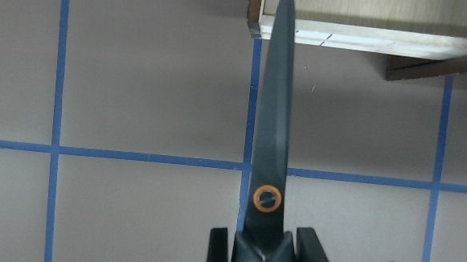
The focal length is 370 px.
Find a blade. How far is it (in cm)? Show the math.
Pixel: (264, 227)
Edges: (262, 250), (277, 7)
Span in the image = sqrt((277 - 262)**2 + (250 - 7)**2) = 243 px
Actual span ~ 9.2 cm
Distance = focal length * actual span / span in the image = 370 * 9.2 / 243 = 14.0 cm
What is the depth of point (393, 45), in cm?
30.5
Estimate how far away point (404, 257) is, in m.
0.47
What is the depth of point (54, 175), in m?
0.47
